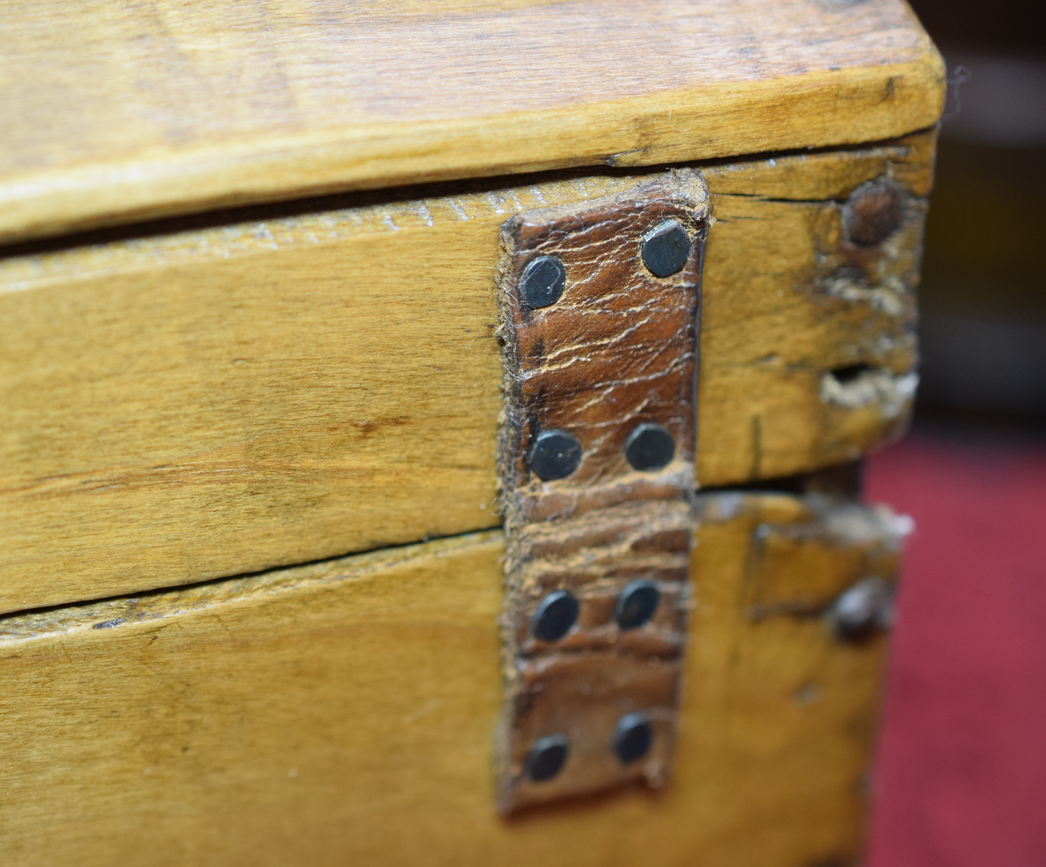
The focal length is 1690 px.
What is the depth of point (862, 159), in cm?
20.0
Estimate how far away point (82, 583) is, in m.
0.191
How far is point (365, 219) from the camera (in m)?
0.184
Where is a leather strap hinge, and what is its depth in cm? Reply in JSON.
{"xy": [596, 484], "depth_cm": 20.3}
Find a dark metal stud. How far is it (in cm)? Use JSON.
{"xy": [862, 611], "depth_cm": 23.0}
